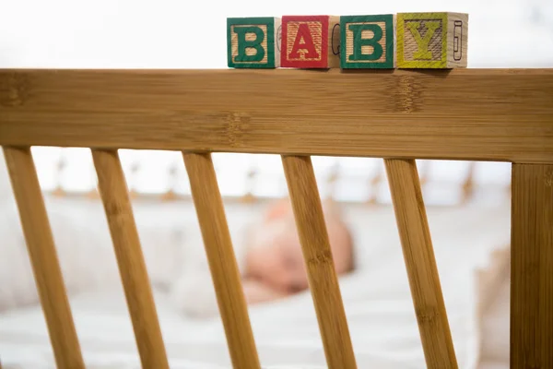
How far is the alphabet block at 431,40 from me, looking through this camera? (Unit: millimeters) Spell it out.

Seven hundred thirty-two millimetres

The red alphabet block at 311,41: more than 500 millimetres from the lens or not? (yes/no)

Yes

Checking: how far is the green alphabet block at 252,42 from my camera right now? (Unit: millimeters) Spell it out.

Seven hundred seventy-five millimetres

Tell me the distance from the camera to point 417,105. (Unit: millimeters) Spell it out.

Seven hundred forty-four millimetres

Give me the direct distance from the green alphabet block at 252,42 to the alphabet block at 431,40. (Unit: millimeters) Spell it out.

One hundred thirty-nine millimetres

How far into the scene is point 434,47, counting from the camera? (Unit: millimeters) Spell it out.

Seven hundred thirty-two millimetres

What's the spatial distance between the red alphabet block at 311,41 and point 128,91? (Unit: millimeters) Spell it out.

One hundred fifty-nine millimetres

What distance separates point 417,105 from point 393,162? (Unit: millimeters) Spell it out.

Forty-eight millimetres

